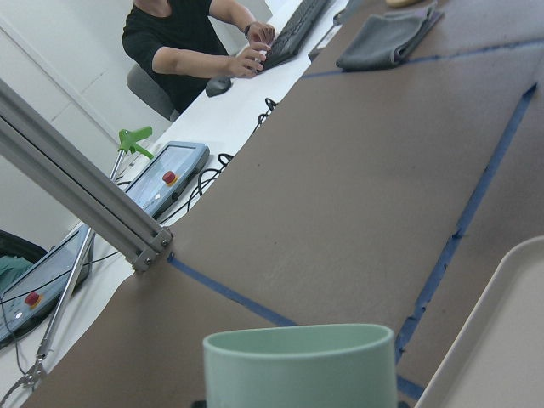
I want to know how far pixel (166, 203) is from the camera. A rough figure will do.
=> 89 centimetres
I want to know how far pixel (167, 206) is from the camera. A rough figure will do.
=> 89 centimetres
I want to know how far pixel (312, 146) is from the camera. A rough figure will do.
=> 55 centimetres
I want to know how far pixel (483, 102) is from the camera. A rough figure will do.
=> 42 centimetres
